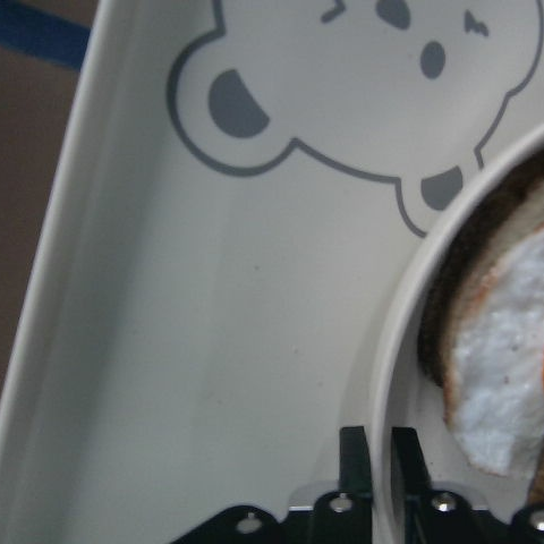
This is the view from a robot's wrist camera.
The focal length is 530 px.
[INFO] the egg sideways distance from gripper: 4.2 cm right
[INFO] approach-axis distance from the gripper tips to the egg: 0.7 cm
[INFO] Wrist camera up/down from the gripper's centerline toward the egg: up
